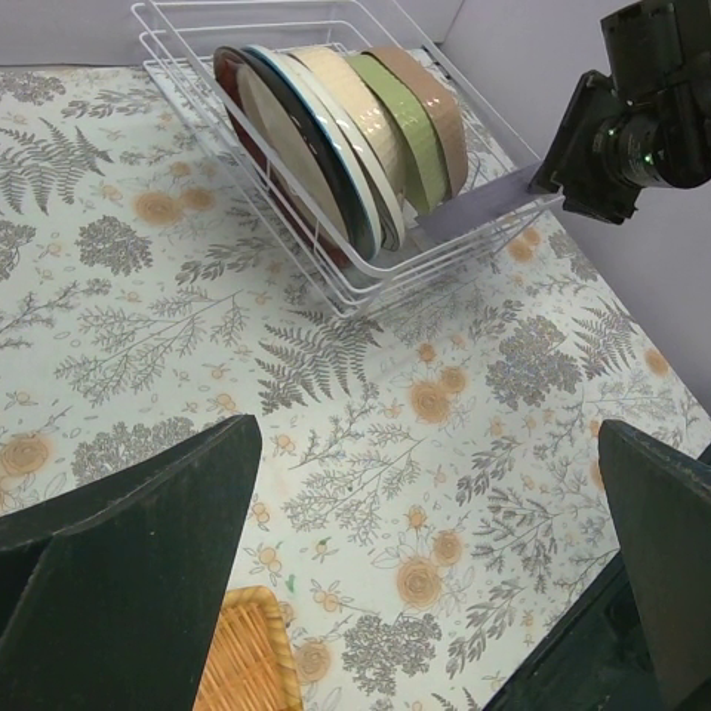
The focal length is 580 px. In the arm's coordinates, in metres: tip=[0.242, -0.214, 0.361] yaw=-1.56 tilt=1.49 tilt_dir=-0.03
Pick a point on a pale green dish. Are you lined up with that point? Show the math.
Pale green dish: at (425, 174)
Where the gripper would land if lowered straight down: (201, 632)
Gap right in the image ≈ 0.084 m
Gap up in the image ≈ 0.355 m
Image right, in the arm's axes = (cos(yaw), sin(yaw)) = (cos(-1.56), sin(-1.56)) = (0.011, -1.000)
Image up, in the arm's axes = (-sin(yaw), cos(yaw)) = (1.000, 0.011)
Move = gap right × image right + gap up × image up = 0.084 × (0.011, -1.000) + 0.355 × (1.000, 0.011) = (0.356, -0.080) m
New position = tip + move = (0.242, -0.214) + (0.356, -0.080) = (0.598, -0.294) m
Length of the move = √(0.356² + (-0.080)²) = 0.365 m
Lined up (within 0.02 m)? 0.365 ≥ 0.02, so no
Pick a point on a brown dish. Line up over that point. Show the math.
Brown dish: at (439, 104)
Where the gripper would land if lowered straight down: (201, 632)
Gap right in the image ≈ 0.072 m
Gap up in the image ≈ 0.389 m
Image right, in the arm's axes = (cos(yaw), sin(yaw)) = (cos(-1.56), sin(-1.56)) = (0.011, -1.000)
Image up, in the arm's axes = (-sin(yaw), cos(yaw)) = (1.000, 0.011)
Move = gap right × image right + gap up × image up = 0.072 × (0.011, -1.000) + 0.389 × (1.000, 0.011) = (0.390, -0.068) m
New position = tip + move = (0.242, -0.214) + (0.390, -0.068) = (0.632, -0.282) m
Length of the move = √(0.390² + (-0.068)²) = 0.396 m
Already lined up (within 0.02 m)? 0.396 ≥ 0.02, so no
